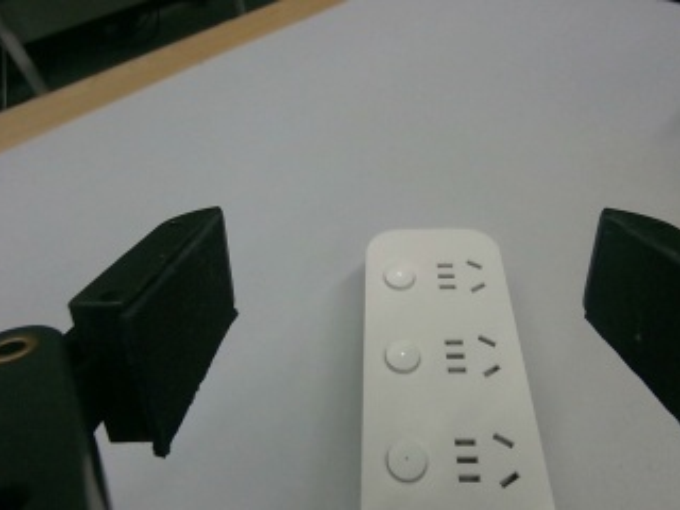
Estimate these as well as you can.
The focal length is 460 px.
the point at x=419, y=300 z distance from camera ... 21.1 centimeters.
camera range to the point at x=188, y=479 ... 20.1 centimeters.
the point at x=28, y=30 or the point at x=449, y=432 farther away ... The point at x=28, y=30.
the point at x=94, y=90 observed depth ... 42.5 centimeters.
